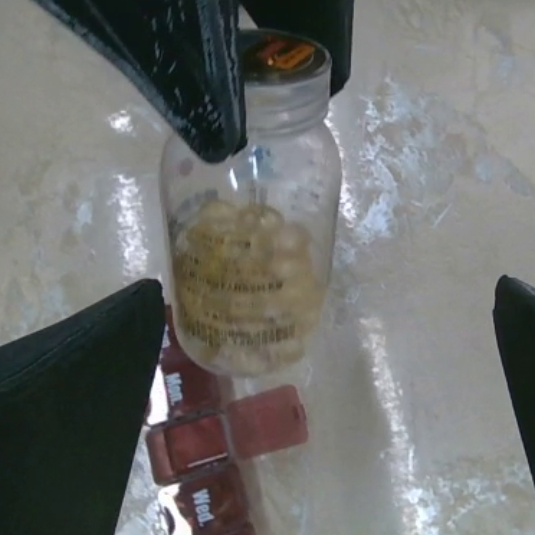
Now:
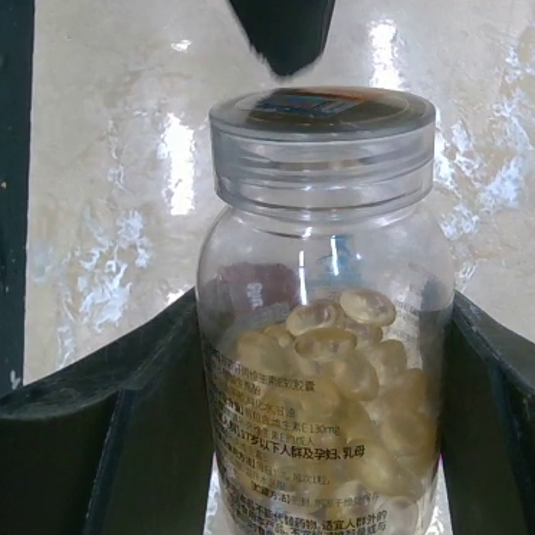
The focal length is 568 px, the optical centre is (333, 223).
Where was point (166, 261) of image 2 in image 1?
hidden
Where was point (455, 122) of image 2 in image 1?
hidden
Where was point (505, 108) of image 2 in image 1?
[370, 153]
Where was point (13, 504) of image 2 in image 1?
on the gripper
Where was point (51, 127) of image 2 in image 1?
out of view
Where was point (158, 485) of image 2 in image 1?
on the gripper
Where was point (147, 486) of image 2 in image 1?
on the gripper
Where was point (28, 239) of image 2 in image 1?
out of view
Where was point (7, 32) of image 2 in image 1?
out of view
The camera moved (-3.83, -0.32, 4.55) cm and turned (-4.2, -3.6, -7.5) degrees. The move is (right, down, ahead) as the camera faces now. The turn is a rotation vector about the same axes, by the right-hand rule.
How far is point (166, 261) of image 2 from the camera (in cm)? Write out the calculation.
Match in image 1: hidden, so can't triangulate
Depth by eye ~ 27.5 cm
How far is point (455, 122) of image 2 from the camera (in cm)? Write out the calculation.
Match in image 1: hidden, so can't triangulate
Depth by eye ~ 29.1 cm
